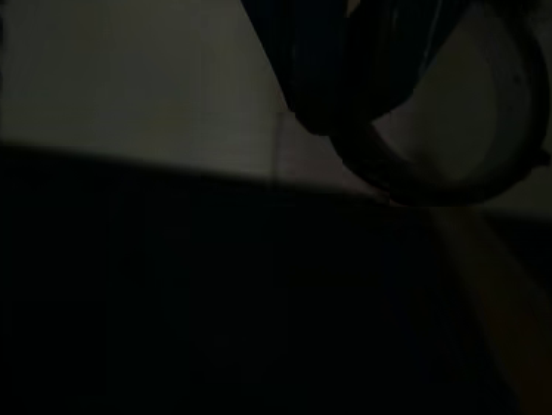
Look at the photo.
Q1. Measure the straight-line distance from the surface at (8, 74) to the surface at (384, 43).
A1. 87.0cm

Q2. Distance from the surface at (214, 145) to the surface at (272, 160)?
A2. 8.1cm

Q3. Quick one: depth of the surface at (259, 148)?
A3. 76.4cm

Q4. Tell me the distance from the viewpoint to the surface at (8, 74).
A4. 83.4cm

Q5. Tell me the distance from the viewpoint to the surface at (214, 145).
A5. 78.0cm

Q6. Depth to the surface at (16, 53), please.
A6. 82.0cm

